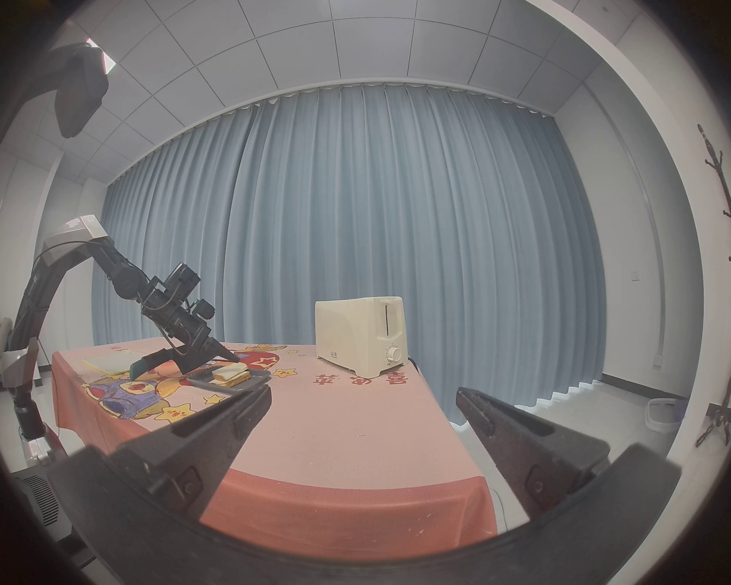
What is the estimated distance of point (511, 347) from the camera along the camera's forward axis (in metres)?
1.149

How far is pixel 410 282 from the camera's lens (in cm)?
120.8

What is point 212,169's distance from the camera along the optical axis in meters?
1.297

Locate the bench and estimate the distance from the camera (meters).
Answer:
[357, 442], 0.186 meters

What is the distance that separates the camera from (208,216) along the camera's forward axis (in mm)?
1247

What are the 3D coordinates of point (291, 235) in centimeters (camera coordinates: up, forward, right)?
(38.1, 124.0, -48.6)

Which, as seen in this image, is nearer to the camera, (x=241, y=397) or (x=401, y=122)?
(x=241, y=397)

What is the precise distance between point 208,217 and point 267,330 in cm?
101.8

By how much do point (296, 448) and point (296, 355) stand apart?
0.407 m

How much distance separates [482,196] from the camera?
1.201 meters

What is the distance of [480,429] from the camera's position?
7.5cm

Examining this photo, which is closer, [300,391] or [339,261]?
[300,391]

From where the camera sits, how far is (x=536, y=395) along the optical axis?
1.104m

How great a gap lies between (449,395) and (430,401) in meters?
1.125

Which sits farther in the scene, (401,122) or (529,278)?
(401,122)

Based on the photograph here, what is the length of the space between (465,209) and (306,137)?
4.356 ft

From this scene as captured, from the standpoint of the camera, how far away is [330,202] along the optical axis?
49.11 inches

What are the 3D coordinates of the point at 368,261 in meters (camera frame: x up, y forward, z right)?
(0.193, 1.195, 0.017)
